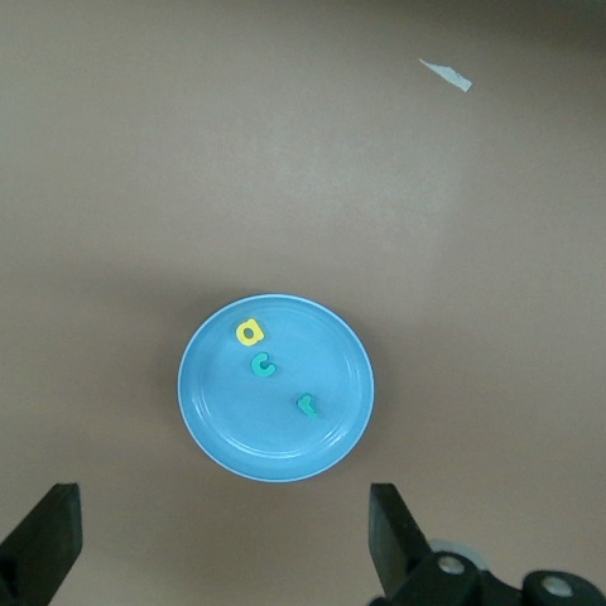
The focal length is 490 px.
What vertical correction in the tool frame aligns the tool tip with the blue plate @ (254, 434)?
down 10.4 cm

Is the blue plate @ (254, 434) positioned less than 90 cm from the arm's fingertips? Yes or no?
yes

